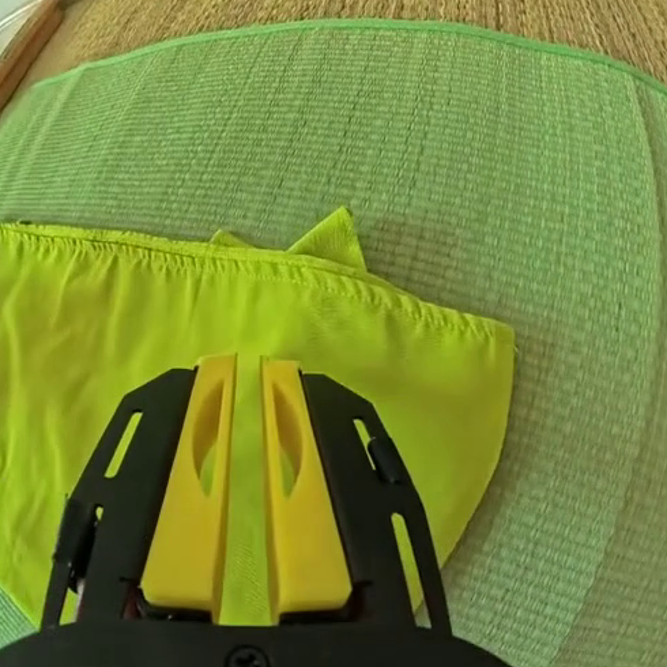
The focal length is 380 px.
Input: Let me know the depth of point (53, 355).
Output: 260 mm
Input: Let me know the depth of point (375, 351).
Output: 214 mm
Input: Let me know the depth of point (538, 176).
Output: 237 mm
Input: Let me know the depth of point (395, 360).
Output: 211 mm
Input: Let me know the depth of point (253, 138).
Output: 288 mm
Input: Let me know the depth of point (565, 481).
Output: 186 mm
